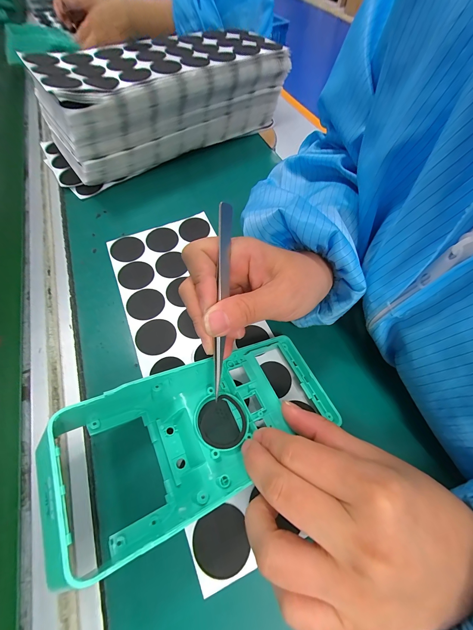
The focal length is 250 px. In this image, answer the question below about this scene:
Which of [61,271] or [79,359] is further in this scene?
[61,271]

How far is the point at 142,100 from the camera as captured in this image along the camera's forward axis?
27.0 cm

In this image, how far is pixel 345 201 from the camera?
22.2 cm

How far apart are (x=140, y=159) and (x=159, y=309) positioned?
8.47 inches

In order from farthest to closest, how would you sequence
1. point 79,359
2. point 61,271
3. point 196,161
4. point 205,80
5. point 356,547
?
1. point 196,161
2. point 205,80
3. point 61,271
4. point 79,359
5. point 356,547

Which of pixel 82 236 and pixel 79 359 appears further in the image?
pixel 82 236

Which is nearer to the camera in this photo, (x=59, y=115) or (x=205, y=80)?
(x=59, y=115)

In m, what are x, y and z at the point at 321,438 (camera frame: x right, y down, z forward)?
(0.051, 0.074, 0.152)

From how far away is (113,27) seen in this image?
0.495 metres

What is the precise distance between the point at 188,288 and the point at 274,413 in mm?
103

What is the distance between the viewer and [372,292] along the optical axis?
174 mm

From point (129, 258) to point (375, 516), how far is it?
0.271 metres

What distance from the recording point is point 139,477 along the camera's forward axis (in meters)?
0.173

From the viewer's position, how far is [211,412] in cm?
17.7

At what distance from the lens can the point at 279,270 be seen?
161mm

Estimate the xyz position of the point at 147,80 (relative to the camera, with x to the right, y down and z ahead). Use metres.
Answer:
(-0.092, -0.245, 0.265)

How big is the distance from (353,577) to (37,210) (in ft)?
1.386

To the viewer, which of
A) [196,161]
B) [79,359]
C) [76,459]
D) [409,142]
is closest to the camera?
[409,142]

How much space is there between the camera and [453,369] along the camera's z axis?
138 mm

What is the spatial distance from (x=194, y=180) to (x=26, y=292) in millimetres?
235

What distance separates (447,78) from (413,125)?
22 mm

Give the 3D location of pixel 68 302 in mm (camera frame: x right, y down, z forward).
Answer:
(-159, -12, 241)

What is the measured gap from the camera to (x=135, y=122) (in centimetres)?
28.3
